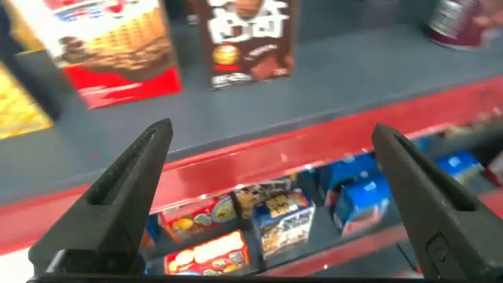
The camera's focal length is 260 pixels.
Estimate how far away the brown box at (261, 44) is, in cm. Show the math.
Real size ≈ 8.9 cm
Edges: (203, 44), (293, 44)
Apparent size = 293 - 203 = 90 px
Depth = focal length * real size / apparent size = 260 * 8.9 / 90 = 25.7 cm
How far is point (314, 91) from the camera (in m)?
0.27
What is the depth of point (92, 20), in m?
0.21
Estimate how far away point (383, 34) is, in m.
0.34
